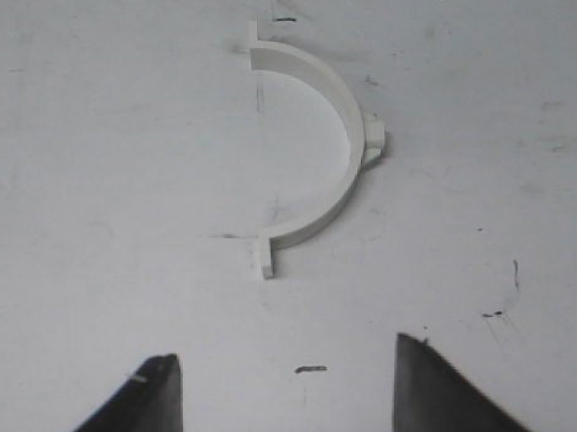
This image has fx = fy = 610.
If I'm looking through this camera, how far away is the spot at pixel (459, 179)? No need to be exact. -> Somewhere near 34 centimeters.
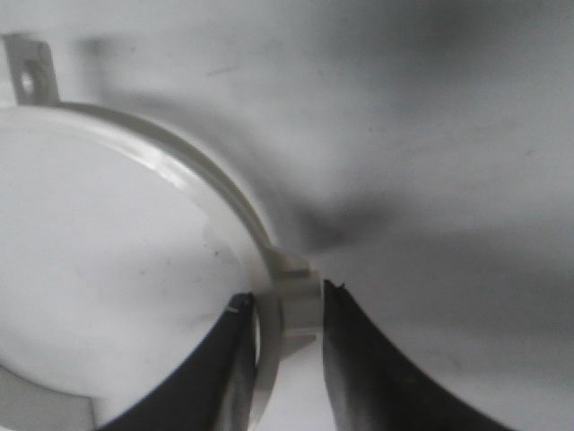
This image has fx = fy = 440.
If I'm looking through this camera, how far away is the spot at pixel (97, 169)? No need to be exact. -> Somewhere near 14 centimeters.
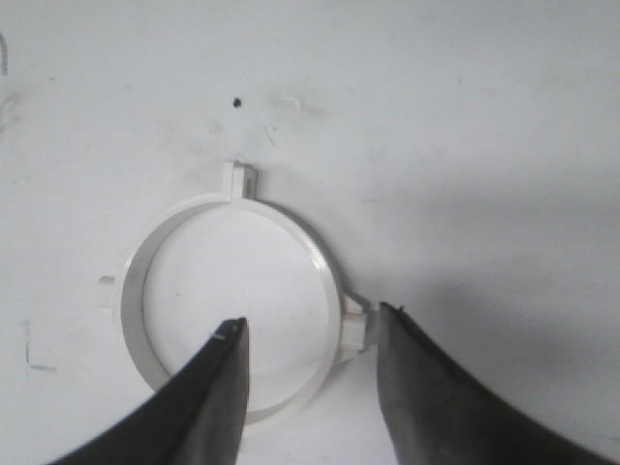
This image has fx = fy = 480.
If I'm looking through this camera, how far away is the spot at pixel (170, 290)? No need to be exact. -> Somewhere near 26 centimeters.
